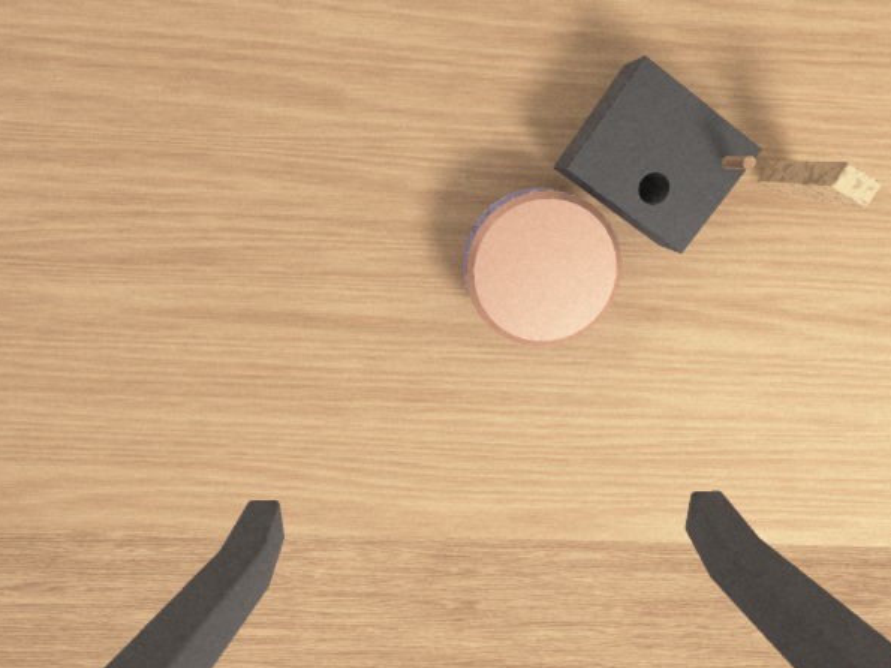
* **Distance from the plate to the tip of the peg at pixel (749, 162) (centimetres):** 2.4 cm
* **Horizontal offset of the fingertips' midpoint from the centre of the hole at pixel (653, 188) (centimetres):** 12.6 cm
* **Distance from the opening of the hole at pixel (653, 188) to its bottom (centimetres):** 2.8 cm
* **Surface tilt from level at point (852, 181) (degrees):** 0 degrees
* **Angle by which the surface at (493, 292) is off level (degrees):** 0 degrees
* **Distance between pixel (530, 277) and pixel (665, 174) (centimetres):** 8.6 cm
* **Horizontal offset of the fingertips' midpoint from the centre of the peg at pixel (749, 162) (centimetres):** 16.4 cm
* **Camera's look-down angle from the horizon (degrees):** 75 degrees
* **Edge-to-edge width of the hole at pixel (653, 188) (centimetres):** 1.7 cm
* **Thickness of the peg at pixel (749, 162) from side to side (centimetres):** 0.6 cm
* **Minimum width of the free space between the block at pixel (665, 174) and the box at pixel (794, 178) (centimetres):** 2.3 cm
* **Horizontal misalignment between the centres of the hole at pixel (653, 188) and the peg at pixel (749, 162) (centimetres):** 3.9 cm
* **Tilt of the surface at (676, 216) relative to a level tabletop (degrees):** 0 degrees
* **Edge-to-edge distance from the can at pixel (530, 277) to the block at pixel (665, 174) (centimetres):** 0.6 cm
